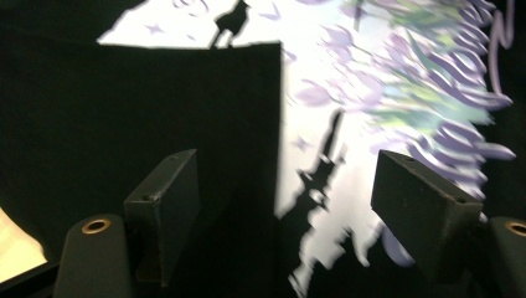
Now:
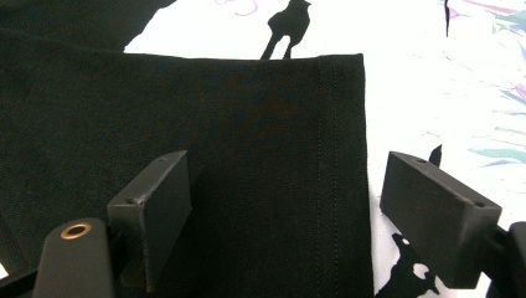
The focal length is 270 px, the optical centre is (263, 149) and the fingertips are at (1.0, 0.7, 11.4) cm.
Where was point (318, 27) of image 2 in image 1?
[253, 23]
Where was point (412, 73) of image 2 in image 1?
[324, 57]
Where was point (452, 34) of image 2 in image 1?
[360, 28]
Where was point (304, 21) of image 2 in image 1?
[241, 18]
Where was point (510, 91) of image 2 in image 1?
[398, 68]
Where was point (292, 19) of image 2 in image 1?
[233, 17]
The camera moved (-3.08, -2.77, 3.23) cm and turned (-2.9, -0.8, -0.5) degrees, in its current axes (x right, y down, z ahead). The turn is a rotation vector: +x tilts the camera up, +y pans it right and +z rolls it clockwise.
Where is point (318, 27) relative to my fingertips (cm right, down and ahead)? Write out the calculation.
Match in image 1: (253, 23)
Lens distortion: small
Corrected for the turn = (253, 23) rotated by (2.9, 0.8, 0.5) degrees = (258, 6)
Disparity in x = 258 - 318 = -60 px
Pixels from centre = 258 - 263 = -5 px
Depth = (focal length * move right - pixels from centre * move ahead) / disparity = (270 * (-3.08) - (-5) * 3.23) / (-60) = (-831.6 - (-16.15)) / (-60) = -815.45 / (-60) = 13.6 cm
Right of the camera = (x - centre x) * depth / focal length = (318 - 263) * 13.6 / 270 = 2.8 cm
Down from the camera = (y - centre y) * depth / focal length = (27 - 149) * 13.6 / 270 = -6.1 cm
Offset = (right, down, depth) - fingertips = (2.8, -6.1, 13.6) - (1.0, 0.7, 11.4) = (1.8, -6.8, 2.2) cm
Between the fingers? no
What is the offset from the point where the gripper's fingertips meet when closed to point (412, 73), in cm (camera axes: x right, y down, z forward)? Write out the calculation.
Match in image 1: (324, 57)
Lens distortion: small
Corrected for the turn = (324, 57) rotated by (2.9, 0.8, 0.5) degrees = (330, 42)
Disparity in x = 330 - 412 = -82 px
Pixels from centre = 330 - 263 = 67 px
Depth = (focal length * move right - pixels from centre * move ahead) / disparity = (270 * (-3.08) - 67 * 3.23) / (-82) = (-831.6 - 216.41) / (-82) = -1048.01 / (-82) = 12.8 cm
Right of the camera = (x - centre x) * depth / focal length = (412 - 263) * 12.8 / 270 = 7.1 cm
Down from the camera = (y - centre y) * depth / focal length = (73 - 149) * 12.8 / 270 = -3.6 cm
Offset = (right, down, depth) - fingertips = (7.1, -3.6, 12.8) - (1.0, 0.7, 11.4) = (6.1, -4.3, 1.4) cm
Between the fingers? no
